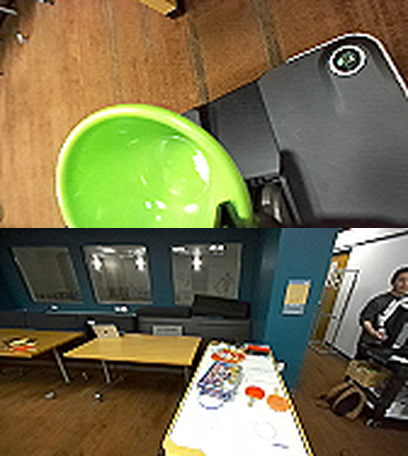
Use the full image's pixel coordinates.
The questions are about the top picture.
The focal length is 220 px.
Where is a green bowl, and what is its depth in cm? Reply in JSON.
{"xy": [146, 175], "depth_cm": 16.7}
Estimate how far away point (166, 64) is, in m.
1.062
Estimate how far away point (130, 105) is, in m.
0.132
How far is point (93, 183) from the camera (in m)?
0.154
